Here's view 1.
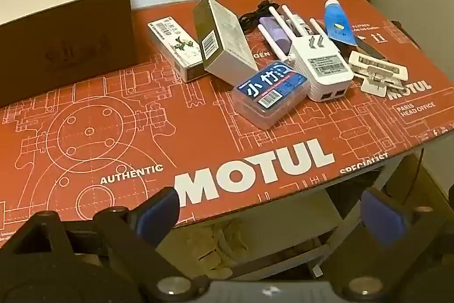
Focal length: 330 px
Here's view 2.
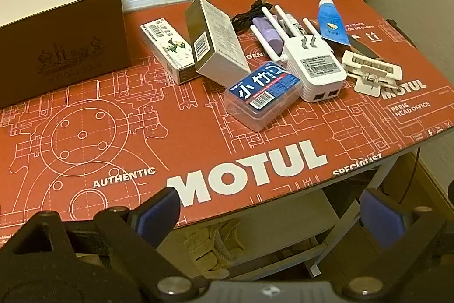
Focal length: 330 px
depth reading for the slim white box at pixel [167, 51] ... 41 cm
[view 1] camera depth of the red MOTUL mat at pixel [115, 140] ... 34 cm
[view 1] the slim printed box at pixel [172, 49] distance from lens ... 41 cm
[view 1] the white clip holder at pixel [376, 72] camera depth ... 42 cm
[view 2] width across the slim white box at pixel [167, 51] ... 4 cm
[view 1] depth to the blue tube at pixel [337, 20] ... 51 cm
